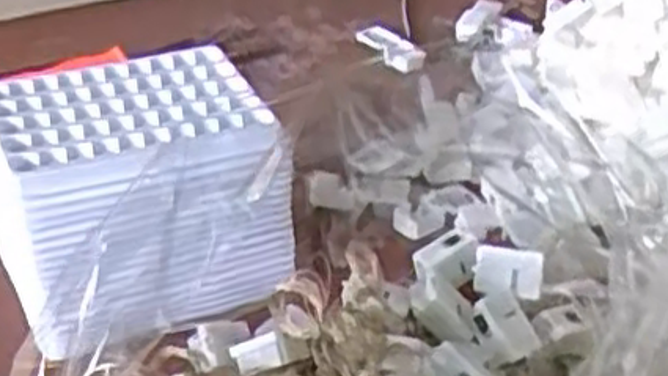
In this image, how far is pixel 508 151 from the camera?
2.040 feet

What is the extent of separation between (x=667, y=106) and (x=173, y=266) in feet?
0.890

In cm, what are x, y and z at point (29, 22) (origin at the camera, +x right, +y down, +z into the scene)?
(-23.2, -12.6, 77.7)

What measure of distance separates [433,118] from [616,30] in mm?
124

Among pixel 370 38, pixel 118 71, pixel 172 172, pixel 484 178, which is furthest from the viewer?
pixel 370 38

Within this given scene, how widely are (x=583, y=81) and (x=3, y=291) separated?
35.2cm

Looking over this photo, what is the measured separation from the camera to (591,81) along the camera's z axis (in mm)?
621

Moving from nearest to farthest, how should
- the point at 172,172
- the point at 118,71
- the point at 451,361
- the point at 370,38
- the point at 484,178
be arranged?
1. the point at 451,361
2. the point at 172,172
3. the point at 118,71
4. the point at 484,178
5. the point at 370,38

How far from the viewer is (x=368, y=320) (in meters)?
0.375

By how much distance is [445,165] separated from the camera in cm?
60.3

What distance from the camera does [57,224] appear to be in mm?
437

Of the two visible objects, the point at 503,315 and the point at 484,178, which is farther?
the point at 484,178

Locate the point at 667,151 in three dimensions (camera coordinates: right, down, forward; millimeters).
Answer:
(165, -18, 534)

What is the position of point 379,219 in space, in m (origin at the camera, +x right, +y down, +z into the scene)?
(0.024, 0.017, 0.564)

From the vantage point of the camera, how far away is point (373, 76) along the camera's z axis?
0.731 metres

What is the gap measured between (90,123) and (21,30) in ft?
1.139

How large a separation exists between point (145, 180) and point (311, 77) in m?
0.335

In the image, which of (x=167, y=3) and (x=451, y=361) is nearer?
(x=451, y=361)

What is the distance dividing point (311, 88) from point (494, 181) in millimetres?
203

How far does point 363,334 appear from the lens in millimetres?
371

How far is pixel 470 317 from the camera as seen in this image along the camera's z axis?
41.2 cm

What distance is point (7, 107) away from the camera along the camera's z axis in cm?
47.1

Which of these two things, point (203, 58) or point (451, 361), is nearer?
point (451, 361)
